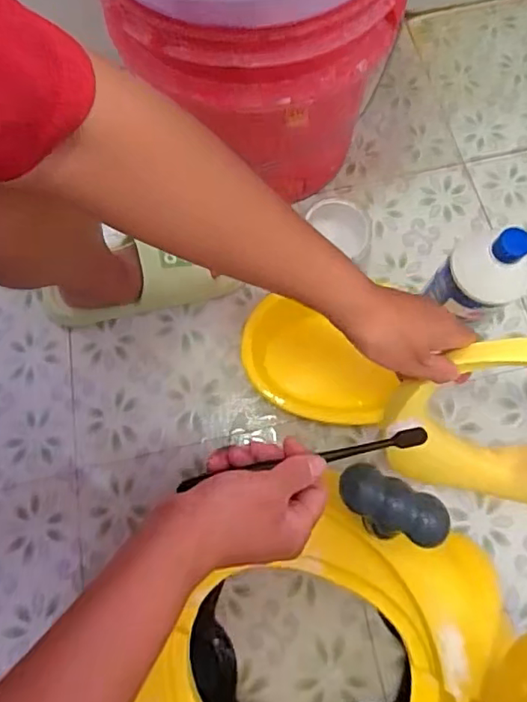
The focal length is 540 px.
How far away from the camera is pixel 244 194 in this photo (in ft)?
0.924

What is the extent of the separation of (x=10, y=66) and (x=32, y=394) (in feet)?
1.938

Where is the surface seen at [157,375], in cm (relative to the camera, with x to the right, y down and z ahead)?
(-13.6, 1.6, 72.7)

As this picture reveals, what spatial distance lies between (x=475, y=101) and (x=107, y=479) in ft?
2.467

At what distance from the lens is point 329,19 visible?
1.260 ft

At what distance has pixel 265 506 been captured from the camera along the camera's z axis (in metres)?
0.348

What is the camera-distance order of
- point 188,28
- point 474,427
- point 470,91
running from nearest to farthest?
point 188,28
point 474,427
point 470,91

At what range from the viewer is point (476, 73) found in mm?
773

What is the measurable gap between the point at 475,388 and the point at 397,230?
22.8 cm

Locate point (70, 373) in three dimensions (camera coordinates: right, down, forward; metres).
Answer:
(-0.250, 0.014, 0.732)

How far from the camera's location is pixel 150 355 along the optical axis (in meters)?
0.733

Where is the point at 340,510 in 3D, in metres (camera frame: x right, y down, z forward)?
(0.069, 0.126, 0.520)

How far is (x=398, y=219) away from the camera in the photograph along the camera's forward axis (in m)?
0.744

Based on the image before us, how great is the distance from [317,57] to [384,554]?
430 millimetres

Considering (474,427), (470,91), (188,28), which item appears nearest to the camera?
(188,28)

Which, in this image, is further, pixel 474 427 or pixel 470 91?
pixel 470 91

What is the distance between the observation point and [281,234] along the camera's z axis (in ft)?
1.003

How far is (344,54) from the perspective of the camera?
0.428 m

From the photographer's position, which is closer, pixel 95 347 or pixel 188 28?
pixel 188 28

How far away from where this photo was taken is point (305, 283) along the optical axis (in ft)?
1.103

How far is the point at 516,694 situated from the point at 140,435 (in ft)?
1.483
